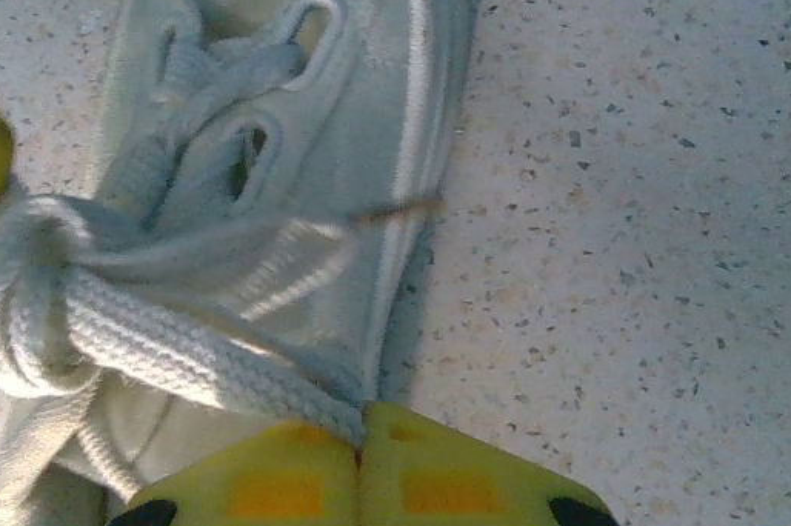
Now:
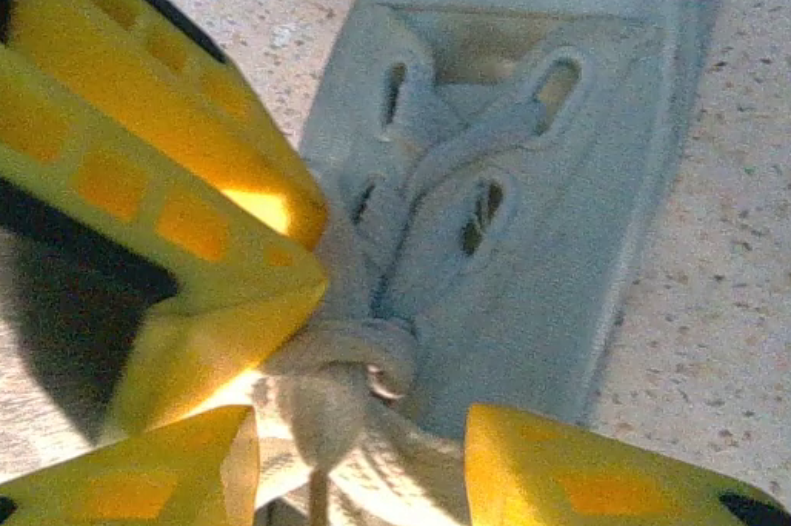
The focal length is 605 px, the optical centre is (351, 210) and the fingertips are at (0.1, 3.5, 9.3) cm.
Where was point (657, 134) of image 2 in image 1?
[415, 67]
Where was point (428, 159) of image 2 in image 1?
[189, 107]
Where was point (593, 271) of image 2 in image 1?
[367, 203]
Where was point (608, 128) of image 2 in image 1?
[365, 64]
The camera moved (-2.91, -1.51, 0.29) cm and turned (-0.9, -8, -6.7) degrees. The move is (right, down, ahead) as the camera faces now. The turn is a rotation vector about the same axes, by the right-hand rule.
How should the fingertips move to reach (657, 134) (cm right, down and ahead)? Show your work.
Same point in image 1: (415, 67)
Lens distortion: small
With the camera's turn undone = (415, 67) rotated by (0.9, 8, 6.7) degrees = (520, 67)
Parallax in x = 520 - 657 = -137 px
Pixels from centre = 520 - 351 = 169 px
Depth = (focal length × move right - pixels from centre × move ahead) / parallax = (605 × (-2.91) - 169 × 0.29) / (-137) = (-1760.55 - 49.01) / (-137) = -1809.56 / (-137) = 13.2 cm
Right of the camera = (x - centre x) × depth / focal length = (657 - 351) × 13.2 / 605 = 6.7 cm
Down from the camera = (y - centre y) × depth / focal length = (134 - 210) × 13.2 / 605 = -1.7 cm
Offset = (right, down, depth) - fingertips = (6.7, -1.7, 13.2) - (0.1, 3.5, 9.3) = (6.6, -5.2, 3.9) cm
Between the fingers? no
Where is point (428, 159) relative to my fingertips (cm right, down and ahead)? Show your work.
Same point in image 1: (189, 107)
Lens distortion: small
With the camera's turn undone = (189, 107) rotated by (0.9, 8, 6.7) degrees = (290, 87)
Parallax in x = 290 - 428 = -138 px
Pixels from centre = 290 - 351 = -61 px
Depth = (focal length × move right - pixels from centre × move ahead) / parallax = (605 × (-2.91) - (-61) × 0.29) / (-138) = (-1760.55 - (-17.69)) / (-138) = -1742.86 / (-138) = 12.6 cm
Right of the camera = (x - centre x) × depth / focal length = (428 - 351) × 12.6 / 605 = 1.6 cm
Down from the camera = (y - centre y) × depth / focal length = (159 - 210) × 12.6 / 605 = -1.1 cm
Offset = (right, down, depth) - fingertips = (1.6, -1.1, 12.6) - (0.1, 3.5, 9.3) = (1.5, -4.6, 3.3) cm
Between the fingers? no
